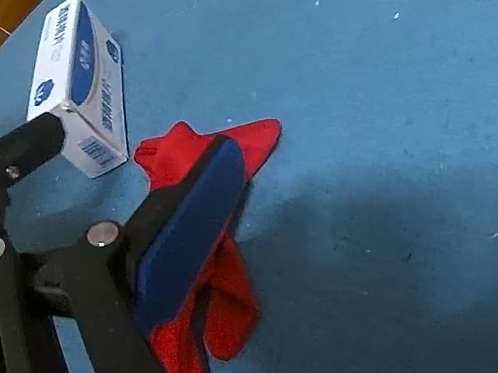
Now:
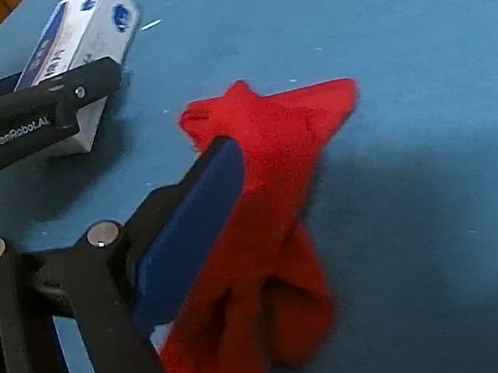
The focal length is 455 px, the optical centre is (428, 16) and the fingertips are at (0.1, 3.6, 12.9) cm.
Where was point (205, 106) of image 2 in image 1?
[153, 144]
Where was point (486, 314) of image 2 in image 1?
[383, 321]
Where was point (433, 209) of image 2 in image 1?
[340, 230]
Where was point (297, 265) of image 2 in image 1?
[228, 275]
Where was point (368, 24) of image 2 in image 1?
[295, 69]
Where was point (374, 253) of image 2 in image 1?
[289, 267]
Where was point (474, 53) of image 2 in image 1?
[384, 94]
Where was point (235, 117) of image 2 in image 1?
[178, 152]
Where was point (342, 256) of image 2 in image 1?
[263, 268]
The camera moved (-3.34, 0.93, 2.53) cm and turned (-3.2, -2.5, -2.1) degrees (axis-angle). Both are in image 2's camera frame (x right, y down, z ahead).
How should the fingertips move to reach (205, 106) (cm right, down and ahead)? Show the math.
Same point in image 1: (153, 144)
Lens distortion: too large to triangulate
Depth by eye ≈ 15.9 cm
Right of the camera ≈ -8.7 cm
Down from the camera ≈ 3.5 cm
Offset = (right, down, depth) − fingertips = (-8.7, 3.5, 15.9) − (0.1, 3.6, 12.9) = (-8.8, -0.1, 3.0) cm
Would closing now pinch that exact spot? no
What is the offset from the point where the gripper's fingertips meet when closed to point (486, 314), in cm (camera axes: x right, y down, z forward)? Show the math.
Same point in image 1: (383, 321)
Lens distortion: too large to triangulate
Depth by eye ≈ 11.8 cm
Right of the camera ≈ 1.8 cm
Down from the camera ≈ 9.3 cm
Offset = (right, down, depth) − fingertips = (1.8, 9.3, 11.8) − (0.1, 3.6, 12.9) = (1.7, 5.7, -1.1) cm
Would closing now pinch that exact spot? no
